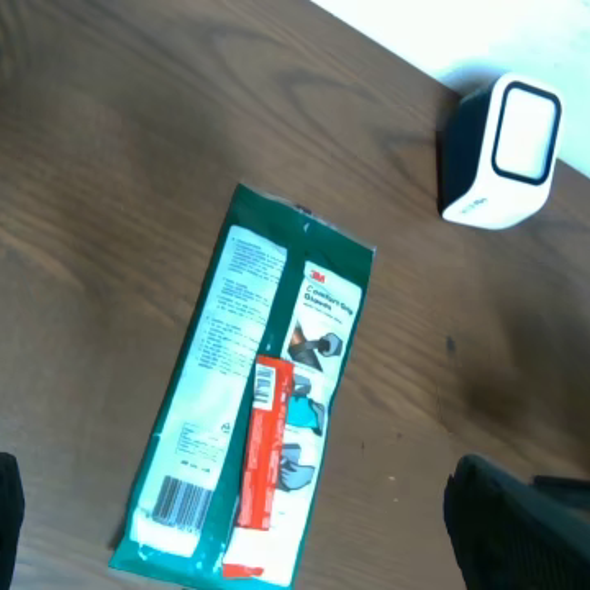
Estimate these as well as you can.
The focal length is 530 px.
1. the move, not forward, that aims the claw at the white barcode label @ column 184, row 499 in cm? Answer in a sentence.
Depth aside, aligning with the white barcode label @ column 184, row 499 needs a move of 3.2 centimetres to the left and 21.5 centimetres down.
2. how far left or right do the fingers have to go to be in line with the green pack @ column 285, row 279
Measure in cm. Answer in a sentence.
I need to move sideways to line up with the green pack, and the move is 4.4 centimetres to the right.
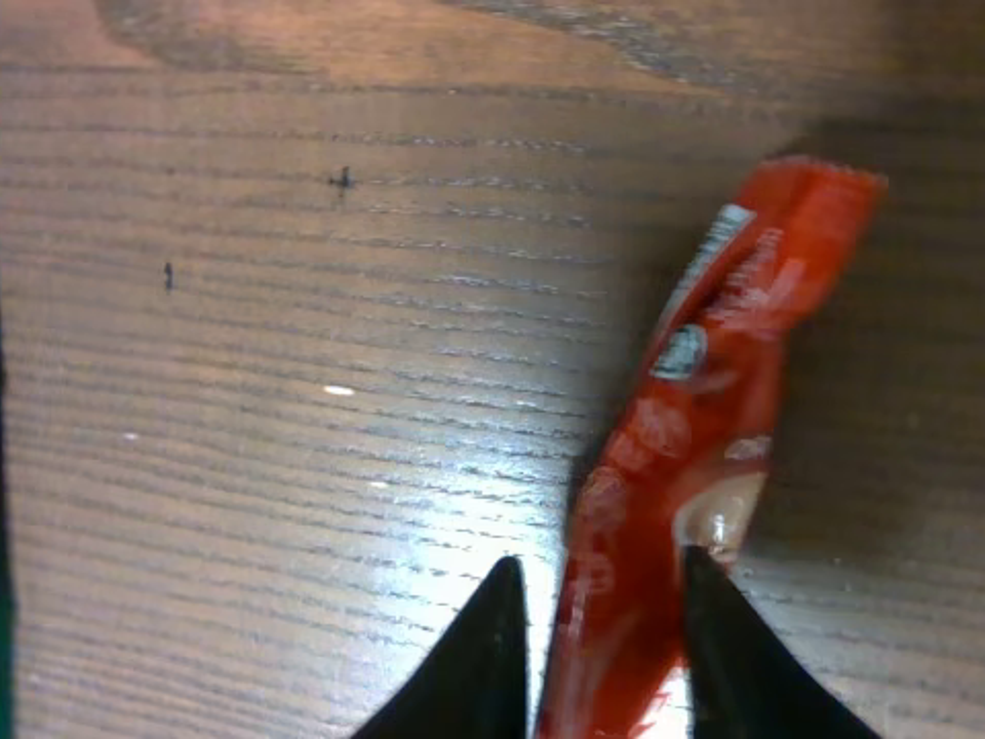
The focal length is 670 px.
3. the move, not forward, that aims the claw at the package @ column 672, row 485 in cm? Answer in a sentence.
Depth aside, aligning with the package @ column 672, row 485 needs a move of 1.2 centimetres to the right and 1.8 centimetres up.
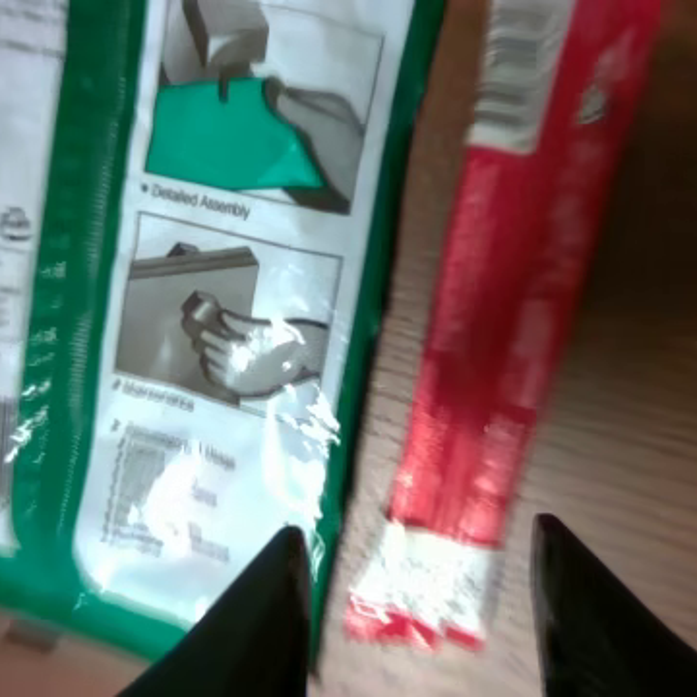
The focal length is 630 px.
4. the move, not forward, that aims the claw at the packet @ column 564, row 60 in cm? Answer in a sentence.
Depth aside, aligning with the packet @ column 564, row 60 needs a move of 3.2 centimetres to the right and 7.1 centimetres up.
